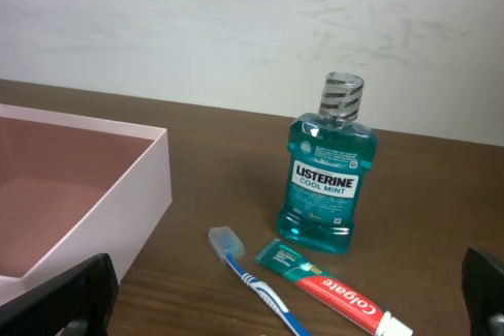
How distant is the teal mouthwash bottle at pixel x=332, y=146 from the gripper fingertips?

19.3 cm

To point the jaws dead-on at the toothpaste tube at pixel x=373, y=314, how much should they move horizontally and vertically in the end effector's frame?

right by 7.4 cm; down by 15.3 cm

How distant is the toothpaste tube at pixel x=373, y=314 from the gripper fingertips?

20.3 cm

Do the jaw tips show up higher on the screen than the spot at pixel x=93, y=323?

yes

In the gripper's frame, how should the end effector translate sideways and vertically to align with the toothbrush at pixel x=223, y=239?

left by 5.4 cm; down by 14.6 cm

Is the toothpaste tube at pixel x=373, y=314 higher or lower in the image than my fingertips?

lower

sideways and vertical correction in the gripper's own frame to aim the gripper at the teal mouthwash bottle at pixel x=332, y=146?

right by 4.5 cm; down by 4.3 cm

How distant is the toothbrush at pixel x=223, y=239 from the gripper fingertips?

24.5 cm

